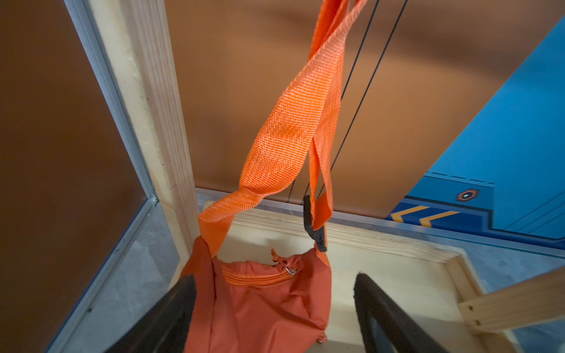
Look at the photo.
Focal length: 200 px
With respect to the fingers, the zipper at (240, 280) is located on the left.
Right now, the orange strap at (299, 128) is 7.8 cm from the gripper tips.
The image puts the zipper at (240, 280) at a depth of 28.8 cm.
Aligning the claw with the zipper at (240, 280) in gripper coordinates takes 5.3 cm to the left and 17.2 cm down.
